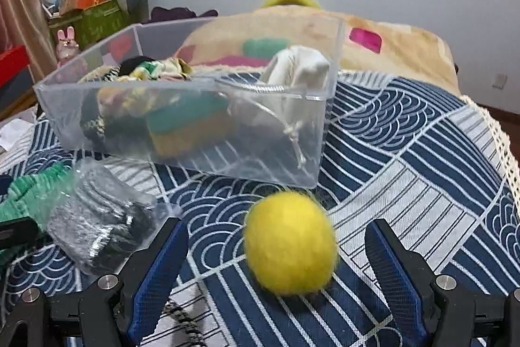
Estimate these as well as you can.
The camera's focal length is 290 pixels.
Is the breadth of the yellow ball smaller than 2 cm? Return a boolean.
false
